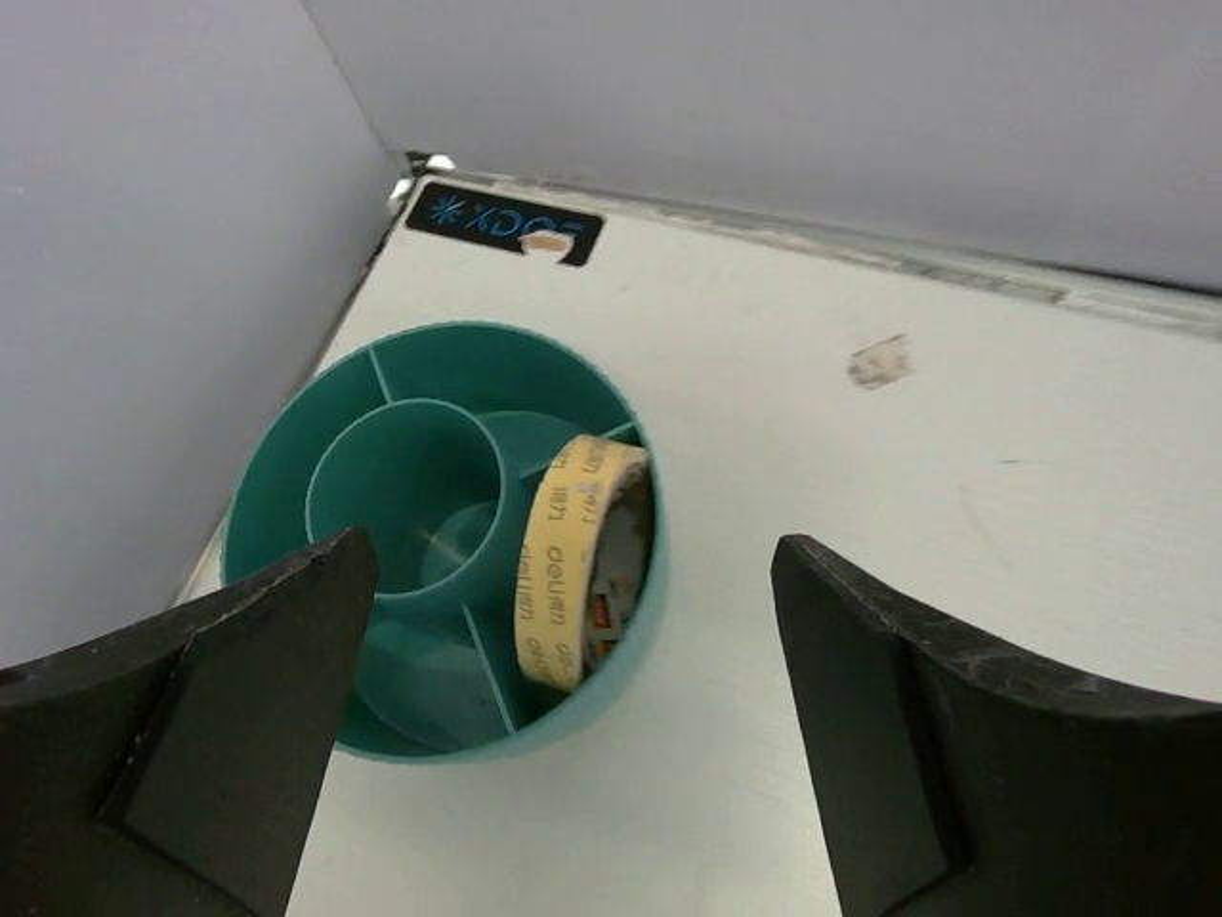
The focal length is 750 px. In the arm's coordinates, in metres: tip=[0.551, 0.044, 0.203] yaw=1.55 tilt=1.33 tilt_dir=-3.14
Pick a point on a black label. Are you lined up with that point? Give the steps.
Black label: at (505, 222)
Spot straight below the gripper: (598, 626)
Gap right in the picture ≈ -0.061 m
Gap up in the picture ≈ 0.244 m
Picture right, in the arm's axes = (cos(yaw), sin(yaw)) = (cos(1.55), sin(1.55)) = (0.021, 1.000)
Picture up, in the arm's axes = (-sin(yaw), cos(yaw)) = (-1.000, 0.021)
Move = gap right × picture right + gap up × picture up = -0.061 × (0.021, 1.000) + 0.244 × (-1.000, 0.021) = (-0.245, -0.056) m
Target = tip + move = (0.551, 0.044) + (-0.245, -0.056) = (0.306, -0.012) m
Length of the move = √((-0.245)² + (-0.056)²) = 0.251 m
Lined up (within 0.02 m)? 0.251 ≥ 0.02, so no
